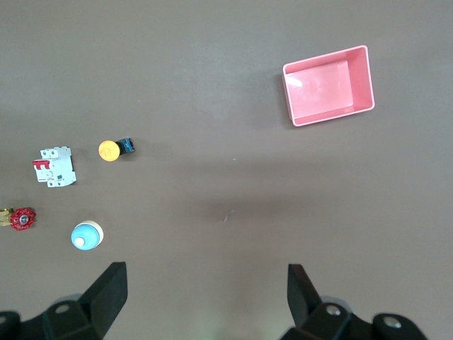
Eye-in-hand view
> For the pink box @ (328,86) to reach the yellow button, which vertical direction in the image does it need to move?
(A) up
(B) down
B
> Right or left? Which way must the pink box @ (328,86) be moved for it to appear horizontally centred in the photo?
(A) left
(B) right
A
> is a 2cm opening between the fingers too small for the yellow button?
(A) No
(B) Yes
B
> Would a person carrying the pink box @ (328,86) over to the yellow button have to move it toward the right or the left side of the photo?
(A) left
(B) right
A
